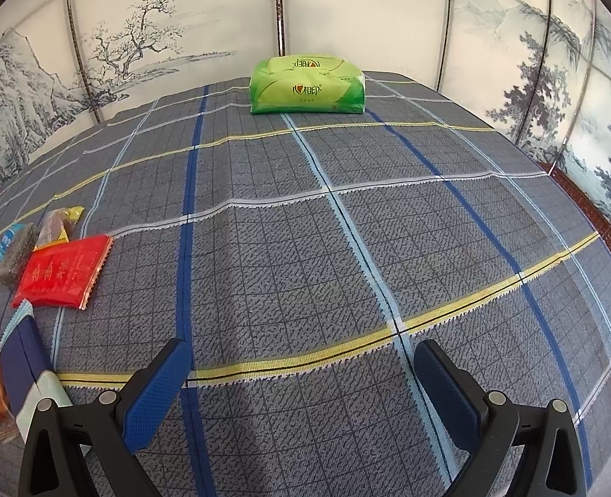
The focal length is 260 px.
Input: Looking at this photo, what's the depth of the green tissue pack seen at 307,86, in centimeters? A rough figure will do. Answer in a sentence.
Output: Relative to the camera, the green tissue pack seen at 307,86 sits at a depth of 26 cm.
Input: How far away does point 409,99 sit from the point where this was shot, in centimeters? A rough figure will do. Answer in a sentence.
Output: Point 409,99 appears at a camera distance of 35 cm.
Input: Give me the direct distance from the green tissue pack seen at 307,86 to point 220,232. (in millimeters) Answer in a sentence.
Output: The distance of the green tissue pack seen at 307,86 from point 220,232 is about 208 mm.
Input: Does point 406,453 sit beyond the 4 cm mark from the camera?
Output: Yes
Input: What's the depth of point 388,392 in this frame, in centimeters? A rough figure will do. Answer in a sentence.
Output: The camera is separated from point 388,392 by 10 cm.
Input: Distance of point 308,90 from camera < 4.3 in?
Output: No
